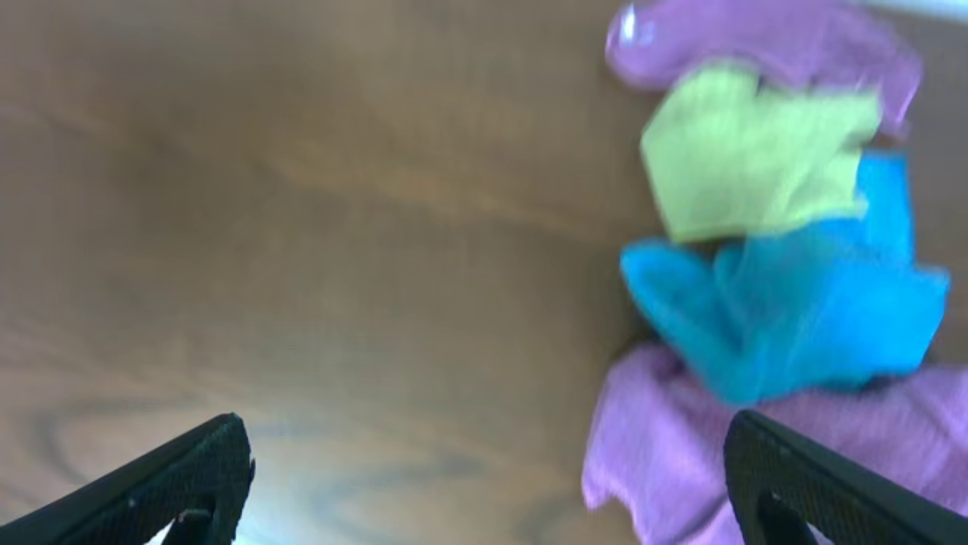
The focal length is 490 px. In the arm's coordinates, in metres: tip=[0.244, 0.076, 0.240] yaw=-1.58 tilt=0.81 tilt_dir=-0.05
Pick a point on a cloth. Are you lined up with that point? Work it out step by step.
Cloth: pixel (896, 426)
Going straight down, the gripper lands at: (463, 462)
Error right in the picture ≈ 0.285 m
Error up in the picture ≈ 0.022 m
Picture right, in the arm's axes = (cos(yaw), sin(yaw)) = (cos(-1.58), sin(-1.58)) = (-0.009, -1.000)
Picture up, in the arm's axes = (-sin(yaw), cos(yaw)) = (1.000, -0.009)
Move = error right · picture right + error up · picture up = 0.285 · (-0.009, -1.000) + 0.022 · (1.000, -0.009) = (0.019, -0.285) m
Goal = tip + move = (0.244, 0.076) + (0.019, -0.285) = (0.263, -0.209) m
Distance to move = √(0.019² + (-0.285)²) = 0.286 m
Lined up (within 0.02 m)? 0.286 ≥ 0.02, so no
